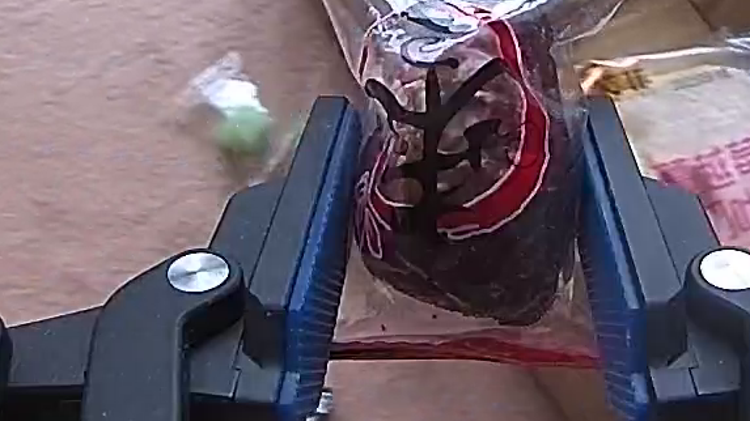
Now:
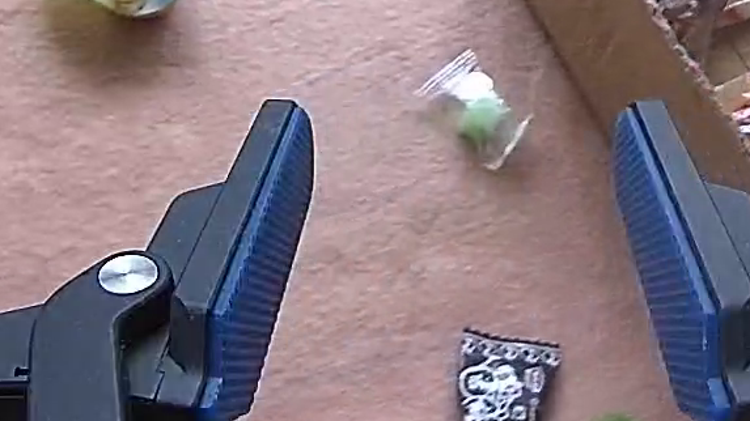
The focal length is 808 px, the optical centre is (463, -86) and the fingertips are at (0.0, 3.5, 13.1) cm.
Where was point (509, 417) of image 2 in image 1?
out of view
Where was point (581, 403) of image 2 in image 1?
out of view
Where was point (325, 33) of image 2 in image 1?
[80, 36]
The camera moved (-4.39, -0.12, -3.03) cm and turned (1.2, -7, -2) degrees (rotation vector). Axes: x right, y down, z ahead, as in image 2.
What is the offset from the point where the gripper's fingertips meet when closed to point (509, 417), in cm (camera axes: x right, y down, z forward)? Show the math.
In image 1: out of view, so can't triangulate
Estimated depth ≈ 18.1 cm
Right of the camera ≈ 1.2 cm
Down from the camera ≈ 13.2 cm
Offset = (right, down, depth) - fingertips = (1.2, 13.2, 18.1) - (0.0, 3.5, 13.1) = (1.2, 9.7, 5.0) cm
Between the fingers? no
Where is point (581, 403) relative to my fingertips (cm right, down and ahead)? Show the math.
In image 1: out of view, so can't triangulate
Estimated depth ≈ 19.7 cm
Right of the camera ≈ 3.4 cm
Down from the camera ≈ 13.9 cm
Offset = (right, down, depth) - fingertips = (3.4, 13.9, 19.7) - (0.0, 3.5, 13.1) = (3.4, 10.4, 6.6) cm
Between the fingers? no
